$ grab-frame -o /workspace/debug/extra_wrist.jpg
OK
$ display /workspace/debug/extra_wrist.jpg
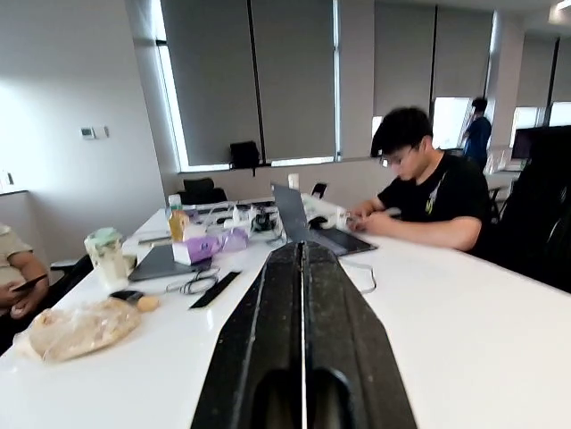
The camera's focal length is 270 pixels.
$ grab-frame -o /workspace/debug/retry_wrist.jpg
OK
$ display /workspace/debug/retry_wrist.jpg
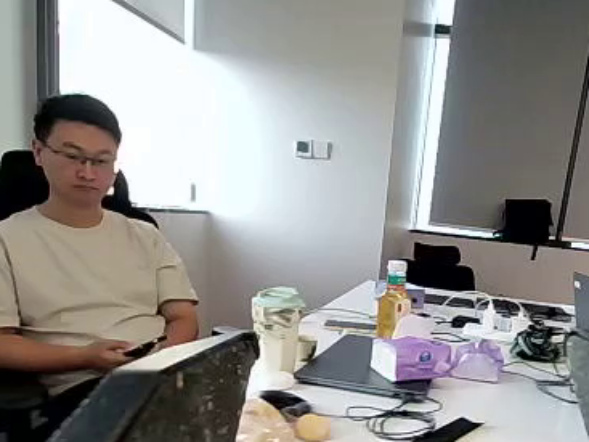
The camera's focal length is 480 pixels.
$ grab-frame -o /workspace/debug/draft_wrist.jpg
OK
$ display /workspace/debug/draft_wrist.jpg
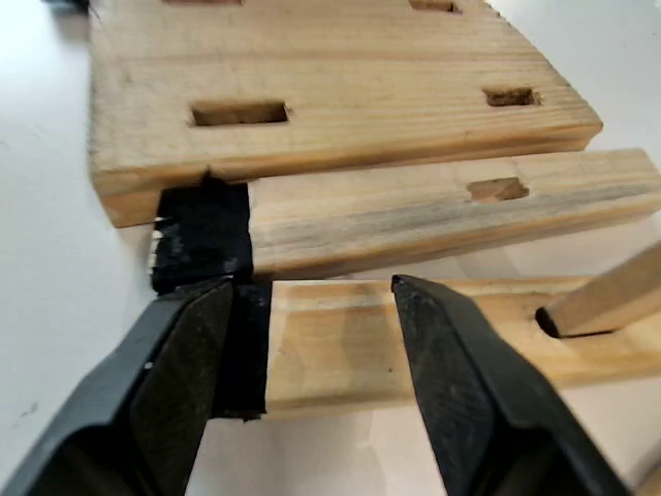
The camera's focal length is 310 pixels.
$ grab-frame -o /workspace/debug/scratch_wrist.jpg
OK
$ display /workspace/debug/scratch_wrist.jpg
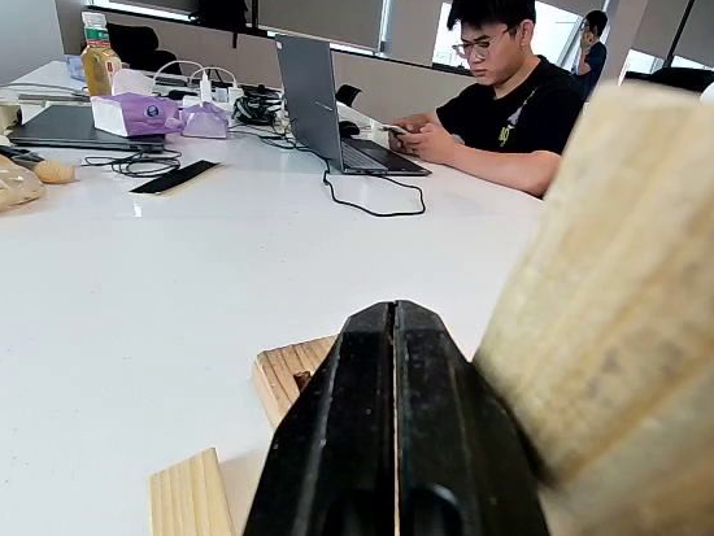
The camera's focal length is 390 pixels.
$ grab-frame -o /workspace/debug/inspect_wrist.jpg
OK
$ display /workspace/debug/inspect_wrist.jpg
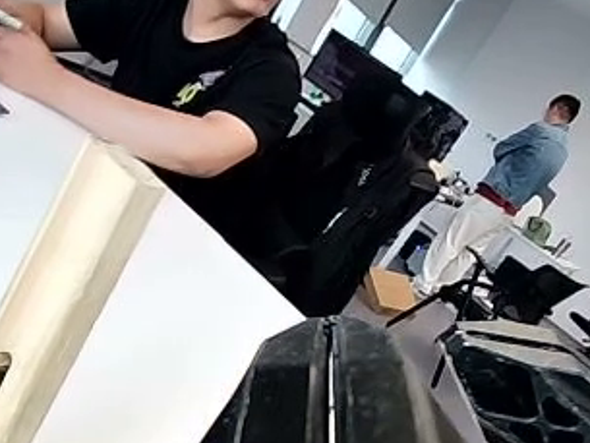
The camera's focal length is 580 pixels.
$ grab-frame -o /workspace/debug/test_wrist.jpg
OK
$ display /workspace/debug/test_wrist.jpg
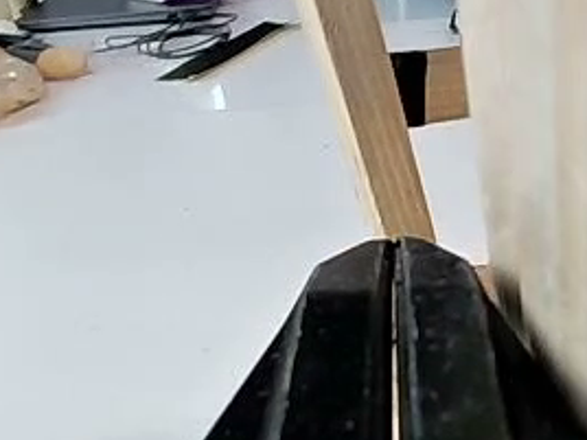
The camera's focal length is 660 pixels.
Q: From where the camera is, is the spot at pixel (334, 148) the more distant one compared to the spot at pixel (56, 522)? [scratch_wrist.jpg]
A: Yes.
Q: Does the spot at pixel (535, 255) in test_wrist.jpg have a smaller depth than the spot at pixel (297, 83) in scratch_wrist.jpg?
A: Yes.
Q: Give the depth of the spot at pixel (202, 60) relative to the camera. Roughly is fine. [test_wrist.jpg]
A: 67 cm.
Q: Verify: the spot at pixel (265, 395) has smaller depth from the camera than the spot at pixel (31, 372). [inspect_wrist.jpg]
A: Yes.
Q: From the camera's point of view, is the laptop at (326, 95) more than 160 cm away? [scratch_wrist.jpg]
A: No.
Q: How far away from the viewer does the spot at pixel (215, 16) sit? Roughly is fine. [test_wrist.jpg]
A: 80 cm.
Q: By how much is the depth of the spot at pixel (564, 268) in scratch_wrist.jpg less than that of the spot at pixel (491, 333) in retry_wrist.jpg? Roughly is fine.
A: 99 cm.
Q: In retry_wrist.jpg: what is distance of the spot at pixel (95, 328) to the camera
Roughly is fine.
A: 122 cm.
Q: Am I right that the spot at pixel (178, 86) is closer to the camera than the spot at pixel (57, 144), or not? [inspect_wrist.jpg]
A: No.
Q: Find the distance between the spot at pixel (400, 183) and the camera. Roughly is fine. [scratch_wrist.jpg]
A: 85 cm.
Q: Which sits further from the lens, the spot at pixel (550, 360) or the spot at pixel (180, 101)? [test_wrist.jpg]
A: The spot at pixel (180, 101).
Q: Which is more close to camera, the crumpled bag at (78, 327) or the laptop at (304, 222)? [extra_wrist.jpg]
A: The crumpled bag.
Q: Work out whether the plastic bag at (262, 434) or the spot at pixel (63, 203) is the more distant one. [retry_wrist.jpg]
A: The spot at pixel (63, 203).
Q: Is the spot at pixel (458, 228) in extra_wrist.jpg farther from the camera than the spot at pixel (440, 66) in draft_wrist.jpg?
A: Yes.
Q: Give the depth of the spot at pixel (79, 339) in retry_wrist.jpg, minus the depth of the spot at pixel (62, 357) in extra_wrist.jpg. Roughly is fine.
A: 73 cm.
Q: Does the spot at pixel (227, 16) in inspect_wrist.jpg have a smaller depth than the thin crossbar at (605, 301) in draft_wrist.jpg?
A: No.
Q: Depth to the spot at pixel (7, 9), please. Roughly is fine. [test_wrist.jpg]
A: 83 cm.
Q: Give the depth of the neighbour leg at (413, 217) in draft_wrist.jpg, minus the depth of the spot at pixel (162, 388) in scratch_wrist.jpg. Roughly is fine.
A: -16 cm.
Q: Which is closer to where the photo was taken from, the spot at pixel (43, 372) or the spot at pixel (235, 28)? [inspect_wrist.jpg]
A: The spot at pixel (43, 372).
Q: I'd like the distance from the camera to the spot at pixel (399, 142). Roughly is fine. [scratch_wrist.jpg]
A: 106 cm.
